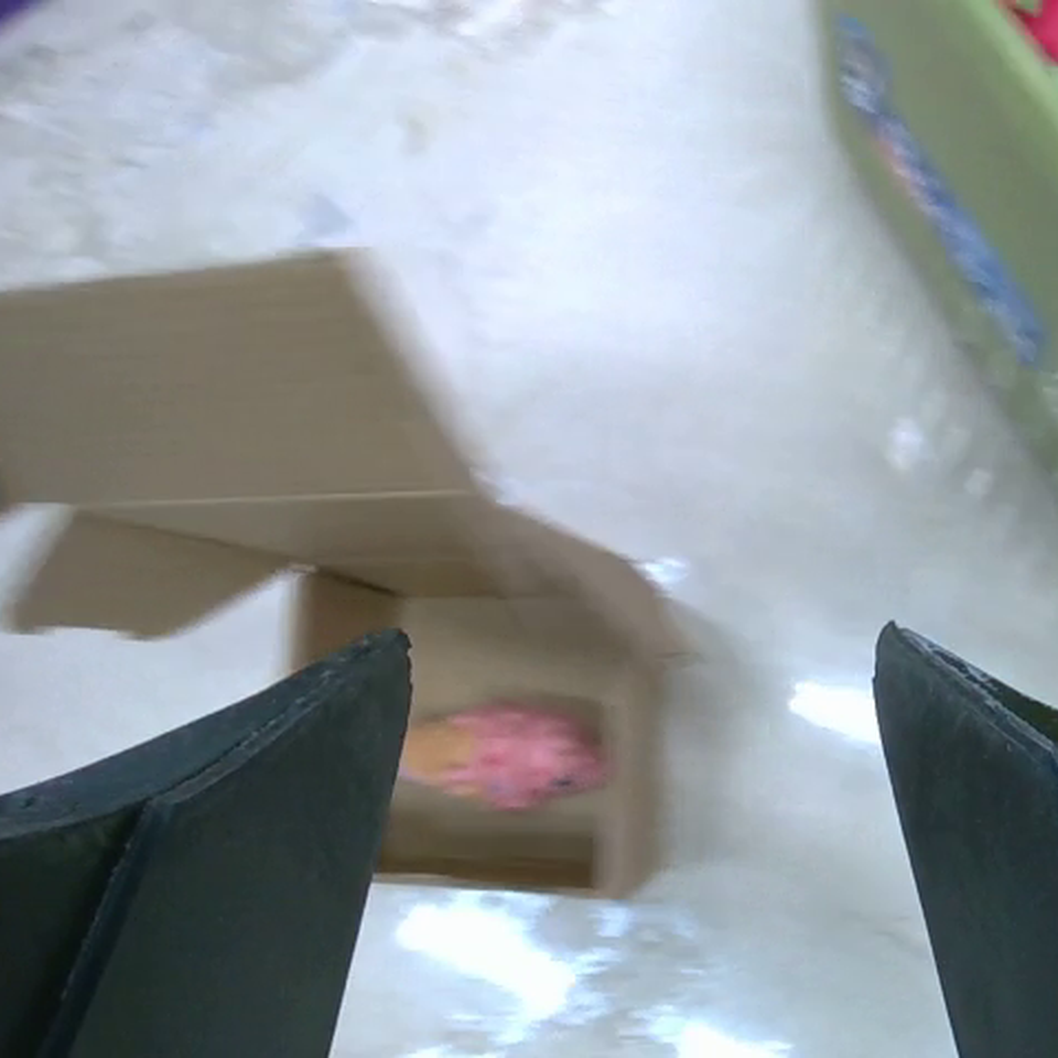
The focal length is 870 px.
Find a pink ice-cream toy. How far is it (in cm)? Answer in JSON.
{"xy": [503, 754], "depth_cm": 28.3}
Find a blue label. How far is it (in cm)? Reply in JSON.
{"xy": [865, 87], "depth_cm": 27.4}
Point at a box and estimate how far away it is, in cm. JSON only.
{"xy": [234, 428], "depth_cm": 15.7}
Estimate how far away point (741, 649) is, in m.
0.315
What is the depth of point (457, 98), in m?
0.418
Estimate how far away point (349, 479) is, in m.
0.170
